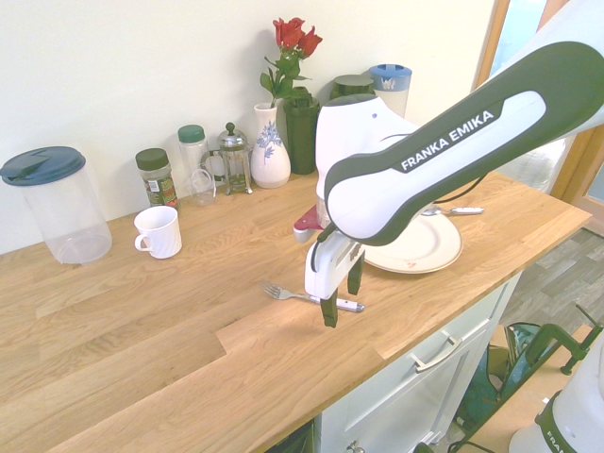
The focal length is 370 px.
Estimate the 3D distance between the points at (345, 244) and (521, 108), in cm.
29.2
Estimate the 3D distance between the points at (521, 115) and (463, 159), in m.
0.049
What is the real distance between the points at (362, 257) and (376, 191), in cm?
30.0
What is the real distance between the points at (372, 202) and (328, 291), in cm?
19.3
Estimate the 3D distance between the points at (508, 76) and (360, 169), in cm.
13.7
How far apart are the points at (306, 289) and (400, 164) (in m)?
0.245
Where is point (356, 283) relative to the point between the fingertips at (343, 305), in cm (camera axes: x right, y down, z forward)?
2.5, -3.5, 1.5
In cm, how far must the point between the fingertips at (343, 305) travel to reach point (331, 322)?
4.9
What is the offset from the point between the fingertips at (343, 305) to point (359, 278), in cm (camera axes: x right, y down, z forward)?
2.9, -4.4, 0.8
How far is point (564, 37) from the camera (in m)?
0.253
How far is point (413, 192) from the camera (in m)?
0.332
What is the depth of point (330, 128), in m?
0.446
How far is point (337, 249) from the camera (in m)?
0.496
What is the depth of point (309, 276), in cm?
50.0
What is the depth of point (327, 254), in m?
0.481
